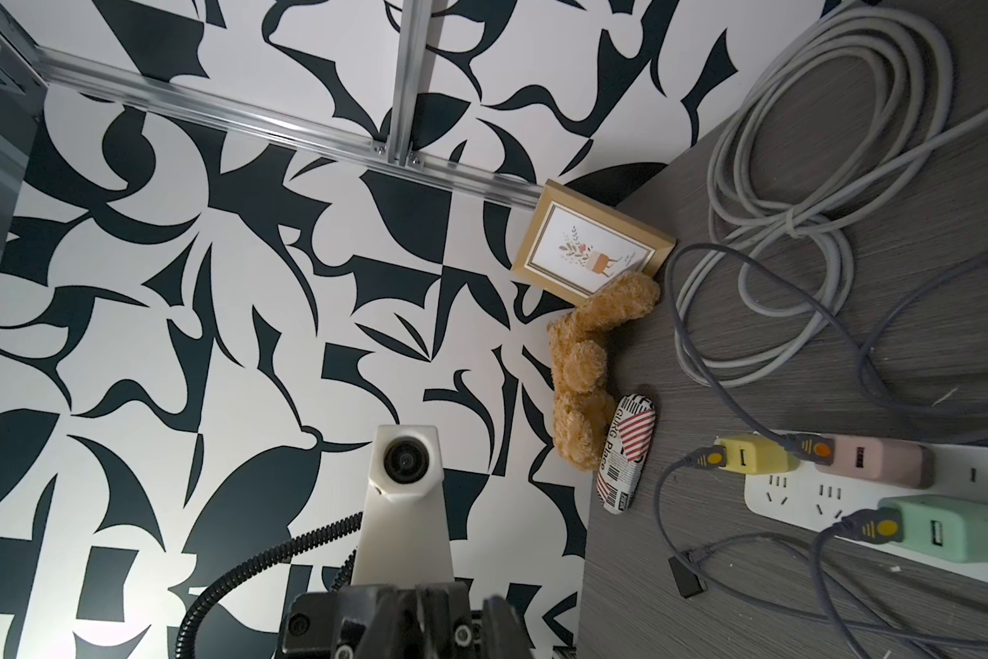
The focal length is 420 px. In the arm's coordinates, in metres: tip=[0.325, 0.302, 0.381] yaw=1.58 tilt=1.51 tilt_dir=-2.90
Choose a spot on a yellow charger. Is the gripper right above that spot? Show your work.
Yellow charger: pixel (752, 454)
Where the gripper would land: right of the picture
Gap right in the picture ~ -0.106 m
Gap up in the picture ~ 0.184 m
Picture right, in the arm's axes = (cos(yaw), sin(yaw)) = (cos(1.58), sin(1.58)) = (-0.009, 1.000)
Picture up, in the arm's axes = (-sin(yaw), cos(yaw)) = (-1.000, -0.009)
Move = gap right * picture right + gap up * picture up = -0.106 * (-0.009, 1.000) + 0.184 * (-1.000, -0.009) = (-0.183, -0.108) m
Target = tip + move = (0.325, 0.302) + (-0.183, -0.108) = (0.142, 0.194) m
Distance to move = sqrt((-0.183)**2 + (-0.108)**2) = 0.212 m
Lined up (within 0.02 m)? 0.212 >= 0.02, so no
